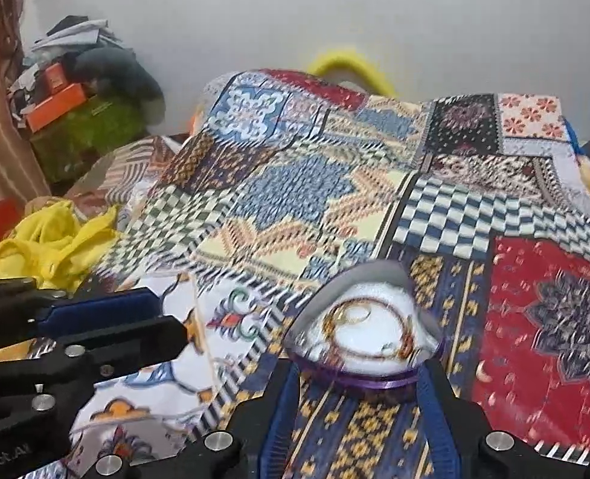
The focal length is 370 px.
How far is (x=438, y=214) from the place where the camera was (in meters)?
0.330

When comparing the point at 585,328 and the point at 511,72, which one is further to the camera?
the point at 511,72

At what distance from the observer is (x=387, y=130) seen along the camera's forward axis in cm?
67.3

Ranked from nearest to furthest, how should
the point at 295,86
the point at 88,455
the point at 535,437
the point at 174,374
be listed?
the point at 535,437, the point at 88,455, the point at 174,374, the point at 295,86

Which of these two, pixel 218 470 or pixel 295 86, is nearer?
pixel 218 470

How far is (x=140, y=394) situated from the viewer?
0.234m

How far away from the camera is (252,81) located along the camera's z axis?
2.285ft

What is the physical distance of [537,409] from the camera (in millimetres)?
168

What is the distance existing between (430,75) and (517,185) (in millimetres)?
965

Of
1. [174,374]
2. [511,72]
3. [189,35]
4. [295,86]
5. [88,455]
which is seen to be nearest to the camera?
[88,455]

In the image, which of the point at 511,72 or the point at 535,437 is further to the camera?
the point at 511,72

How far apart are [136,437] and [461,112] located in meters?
0.731

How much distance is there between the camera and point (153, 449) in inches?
7.71

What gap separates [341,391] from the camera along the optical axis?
221 millimetres

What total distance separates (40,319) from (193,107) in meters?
1.735

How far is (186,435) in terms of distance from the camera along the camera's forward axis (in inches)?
8.31

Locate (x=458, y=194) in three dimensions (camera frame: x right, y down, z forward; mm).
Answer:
(164, -48, 353)

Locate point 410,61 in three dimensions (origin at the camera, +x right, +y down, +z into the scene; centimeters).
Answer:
(40.8, -68.3, 124.7)

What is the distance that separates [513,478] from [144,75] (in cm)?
188.9

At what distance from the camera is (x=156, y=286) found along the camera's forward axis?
12.46 inches

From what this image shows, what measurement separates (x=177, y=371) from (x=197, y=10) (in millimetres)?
1588

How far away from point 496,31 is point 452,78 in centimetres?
26.3

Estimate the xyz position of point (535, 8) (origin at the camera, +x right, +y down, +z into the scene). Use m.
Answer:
(0.791, -0.855, 0.927)
